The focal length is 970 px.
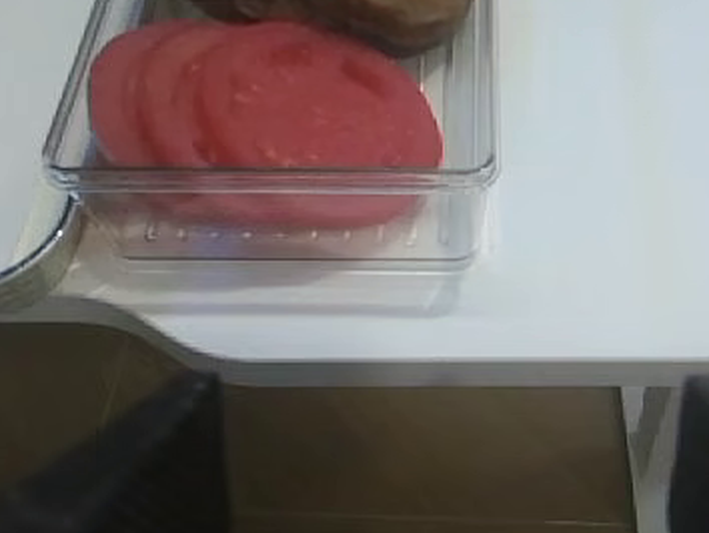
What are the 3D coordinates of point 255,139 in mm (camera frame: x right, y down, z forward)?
(-31, -40, 312)

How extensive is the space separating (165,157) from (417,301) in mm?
90

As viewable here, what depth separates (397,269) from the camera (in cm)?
32.3

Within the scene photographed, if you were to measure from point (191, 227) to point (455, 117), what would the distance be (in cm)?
10.6

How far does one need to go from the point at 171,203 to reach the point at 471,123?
11.5 cm

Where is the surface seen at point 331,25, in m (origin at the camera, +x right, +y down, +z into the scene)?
(-0.008, -0.086, 0.347)

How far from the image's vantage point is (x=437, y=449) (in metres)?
1.12

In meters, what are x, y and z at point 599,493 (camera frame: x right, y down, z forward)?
(0.271, 0.251, 1.066)

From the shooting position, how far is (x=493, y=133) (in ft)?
0.96

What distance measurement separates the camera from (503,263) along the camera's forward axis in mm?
321

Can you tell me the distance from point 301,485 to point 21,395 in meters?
0.38

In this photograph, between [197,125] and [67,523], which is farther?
[197,125]

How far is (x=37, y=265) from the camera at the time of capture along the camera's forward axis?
0.31 m

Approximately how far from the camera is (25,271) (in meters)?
0.31

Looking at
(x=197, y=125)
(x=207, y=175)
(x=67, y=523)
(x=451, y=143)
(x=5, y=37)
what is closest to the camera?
(x=67, y=523)

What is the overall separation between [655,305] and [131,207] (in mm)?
167

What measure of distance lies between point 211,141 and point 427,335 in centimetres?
9.0

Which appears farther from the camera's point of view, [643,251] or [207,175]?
[643,251]

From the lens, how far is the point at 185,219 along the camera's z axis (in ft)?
1.03

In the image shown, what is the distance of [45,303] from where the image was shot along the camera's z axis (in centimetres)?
33.0

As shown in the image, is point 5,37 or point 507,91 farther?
point 5,37

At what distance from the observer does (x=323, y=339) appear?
31.1 centimetres

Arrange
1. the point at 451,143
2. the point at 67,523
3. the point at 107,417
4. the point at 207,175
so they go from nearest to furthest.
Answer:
the point at 67,523 < the point at 207,175 < the point at 451,143 < the point at 107,417
